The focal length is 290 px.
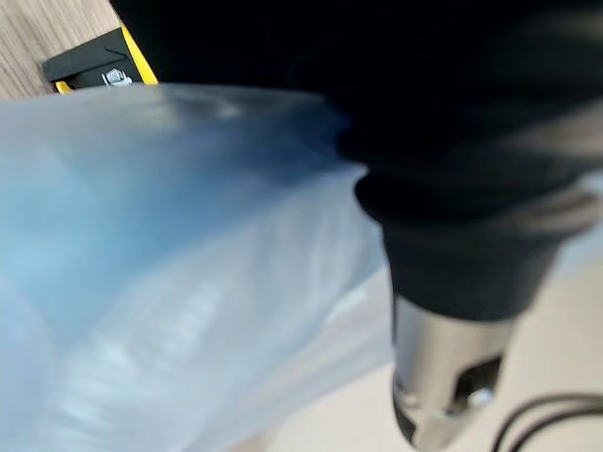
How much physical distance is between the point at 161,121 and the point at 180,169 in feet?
0.073

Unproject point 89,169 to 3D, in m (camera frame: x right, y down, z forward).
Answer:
(-0.098, -0.033, 0.132)

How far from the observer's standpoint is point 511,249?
0.204 feet

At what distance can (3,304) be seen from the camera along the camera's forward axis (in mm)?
136

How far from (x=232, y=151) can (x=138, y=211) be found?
0.177 ft

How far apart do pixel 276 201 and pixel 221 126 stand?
0.042 m

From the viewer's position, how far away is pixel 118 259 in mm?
146

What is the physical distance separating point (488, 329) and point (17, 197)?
0.182 m

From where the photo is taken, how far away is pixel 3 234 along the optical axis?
127 millimetres

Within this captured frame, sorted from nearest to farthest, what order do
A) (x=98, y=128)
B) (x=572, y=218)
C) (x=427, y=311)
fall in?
(x=572, y=218), (x=427, y=311), (x=98, y=128)

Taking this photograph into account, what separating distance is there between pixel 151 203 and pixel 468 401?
0.147 m

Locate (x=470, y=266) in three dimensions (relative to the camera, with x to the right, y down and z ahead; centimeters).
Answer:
(3.7, 0.5, 6.7)

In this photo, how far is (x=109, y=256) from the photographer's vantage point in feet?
0.473

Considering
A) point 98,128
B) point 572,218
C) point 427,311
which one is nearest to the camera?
point 572,218

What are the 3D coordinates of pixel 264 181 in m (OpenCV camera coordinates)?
(-0.021, -0.030, 0.141)

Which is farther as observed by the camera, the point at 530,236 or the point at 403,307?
the point at 403,307

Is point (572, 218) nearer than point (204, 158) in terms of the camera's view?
Yes

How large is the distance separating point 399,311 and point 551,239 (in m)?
0.040

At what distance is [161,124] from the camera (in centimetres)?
13.3

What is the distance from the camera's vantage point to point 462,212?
0.062m

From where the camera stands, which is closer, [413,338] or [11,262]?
[413,338]

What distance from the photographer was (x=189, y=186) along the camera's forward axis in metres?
0.138

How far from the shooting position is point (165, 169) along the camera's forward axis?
0.442 feet
